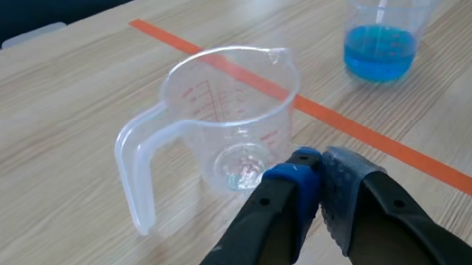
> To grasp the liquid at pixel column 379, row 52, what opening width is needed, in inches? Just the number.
2.8
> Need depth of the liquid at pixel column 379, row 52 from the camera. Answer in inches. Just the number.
14.0
